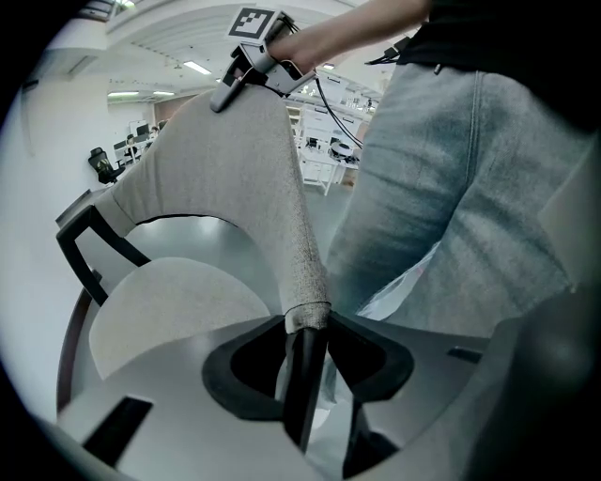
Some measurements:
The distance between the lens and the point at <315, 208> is 153.4 centimetres.
